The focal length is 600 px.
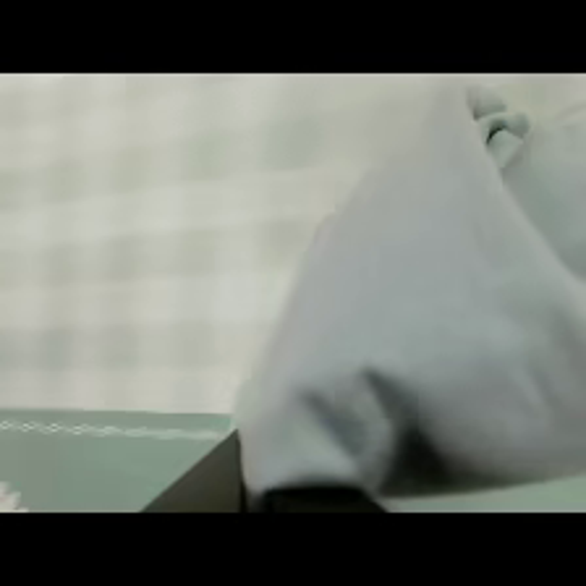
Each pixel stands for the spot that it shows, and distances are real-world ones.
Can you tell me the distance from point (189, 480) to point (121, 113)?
0.474 metres

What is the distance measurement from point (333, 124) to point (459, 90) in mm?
92

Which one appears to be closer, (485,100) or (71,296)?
(485,100)

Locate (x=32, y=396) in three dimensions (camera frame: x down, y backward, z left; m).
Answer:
(0.072, -0.612, 0.226)

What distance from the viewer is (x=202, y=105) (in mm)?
509

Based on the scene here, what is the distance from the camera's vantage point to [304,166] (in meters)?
0.470

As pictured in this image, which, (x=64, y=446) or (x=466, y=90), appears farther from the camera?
(x=64, y=446)

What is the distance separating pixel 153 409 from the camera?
54.6 centimetres

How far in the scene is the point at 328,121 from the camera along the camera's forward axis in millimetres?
459

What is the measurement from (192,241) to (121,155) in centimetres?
11.2

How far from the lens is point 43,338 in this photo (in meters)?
0.603

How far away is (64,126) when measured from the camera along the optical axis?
0.580 m

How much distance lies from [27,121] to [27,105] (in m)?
0.015

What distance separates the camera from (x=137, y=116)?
0.541 metres

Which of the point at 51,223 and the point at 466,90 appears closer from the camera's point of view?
the point at 466,90

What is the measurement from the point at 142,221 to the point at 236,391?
0.177 meters

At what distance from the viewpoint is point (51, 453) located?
60.3 centimetres

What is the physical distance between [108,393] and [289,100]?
12.15 inches

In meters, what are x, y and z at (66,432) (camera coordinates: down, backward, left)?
(0.106, -0.593, 0.185)

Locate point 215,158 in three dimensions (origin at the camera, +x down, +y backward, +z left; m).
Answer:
(-0.141, -0.506, 0.033)

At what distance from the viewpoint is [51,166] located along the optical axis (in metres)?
0.590
